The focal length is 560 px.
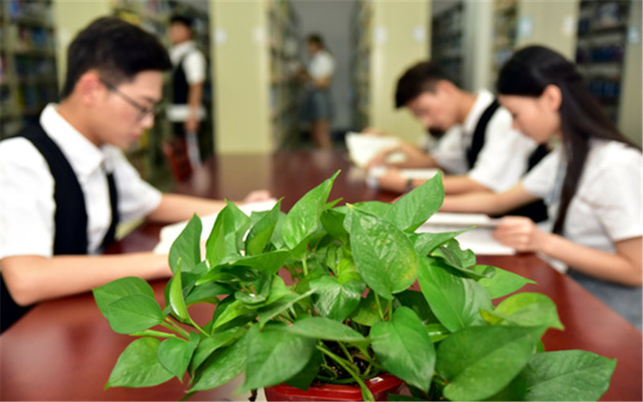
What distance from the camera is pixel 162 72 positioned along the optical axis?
4.69 ft

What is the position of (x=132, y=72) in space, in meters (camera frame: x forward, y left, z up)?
(1.33, 0.45, 0.31)

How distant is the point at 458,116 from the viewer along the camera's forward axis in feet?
8.09

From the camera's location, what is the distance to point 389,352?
0.38m

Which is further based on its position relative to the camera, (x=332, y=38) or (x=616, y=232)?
(x=332, y=38)

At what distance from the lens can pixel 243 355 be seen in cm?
42

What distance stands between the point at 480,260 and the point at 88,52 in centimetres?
100

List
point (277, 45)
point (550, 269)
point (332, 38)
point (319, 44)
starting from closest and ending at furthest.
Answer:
point (550, 269) → point (277, 45) → point (319, 44) → point (332, 38)

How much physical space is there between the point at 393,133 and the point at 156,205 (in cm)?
325

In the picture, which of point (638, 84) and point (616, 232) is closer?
point (616, 232)

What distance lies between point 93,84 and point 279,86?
4967mm

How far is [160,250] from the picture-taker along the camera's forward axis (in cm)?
117

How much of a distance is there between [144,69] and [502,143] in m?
1.32

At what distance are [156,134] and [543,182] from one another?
5090 millimetres

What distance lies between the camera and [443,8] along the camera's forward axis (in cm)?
799

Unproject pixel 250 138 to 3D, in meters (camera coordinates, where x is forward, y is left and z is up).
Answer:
(4.67, 0.60, 0.52)

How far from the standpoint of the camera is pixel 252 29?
448cm

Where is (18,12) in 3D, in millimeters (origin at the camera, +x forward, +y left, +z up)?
(4539, 2469, 1538)

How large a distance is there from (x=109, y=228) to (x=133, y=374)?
45.0 inches

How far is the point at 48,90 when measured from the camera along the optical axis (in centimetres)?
519

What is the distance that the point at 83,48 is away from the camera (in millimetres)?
1306

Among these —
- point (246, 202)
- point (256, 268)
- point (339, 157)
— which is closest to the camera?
point (256, 268)

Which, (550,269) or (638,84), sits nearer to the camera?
(550,269)
